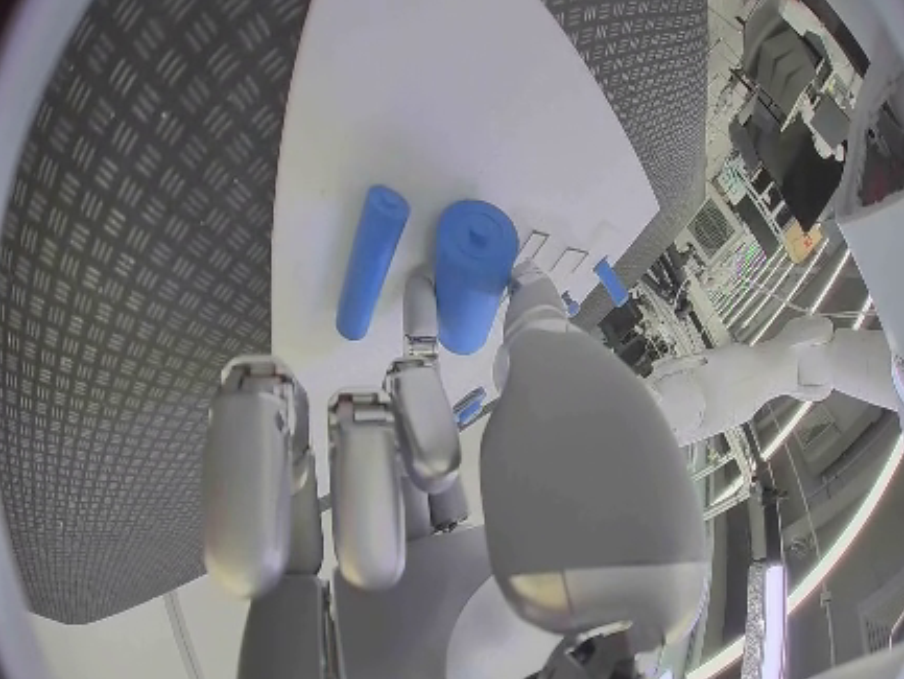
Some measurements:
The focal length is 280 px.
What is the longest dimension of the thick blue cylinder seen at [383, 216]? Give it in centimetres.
5.0 cm
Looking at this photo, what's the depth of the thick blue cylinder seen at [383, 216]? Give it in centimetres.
8.0 cm
